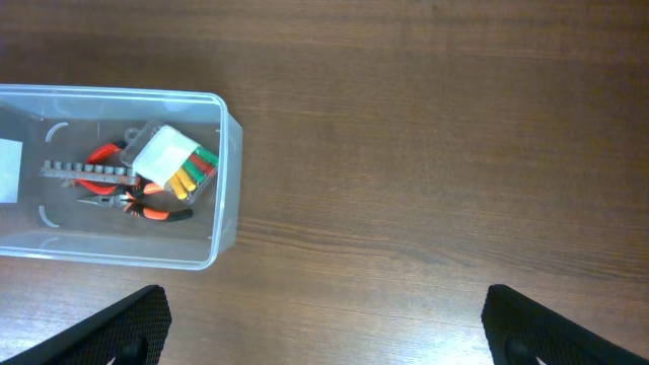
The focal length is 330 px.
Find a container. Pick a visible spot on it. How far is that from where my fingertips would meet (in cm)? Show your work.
Where the fingertips would meet: at (320, 302), depth ≈ 9.5 cm
Container: at (59, 120), depth ≈ 46.0 cm
Ahead = object depth − fingertip depth = 46.0 − 9.5 = 36.5 cm
Right of the fingertips ≈ -37.0 cm
Down from the fingertips ≈ -12.2 cm
Straight-line distance = √(ahead² + right² + down²) = √(36.5² + (-37.0)² + (-12.2)²) = 53.4 cm
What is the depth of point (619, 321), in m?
0.400
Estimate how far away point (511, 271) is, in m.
0.412
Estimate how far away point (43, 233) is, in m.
0.456
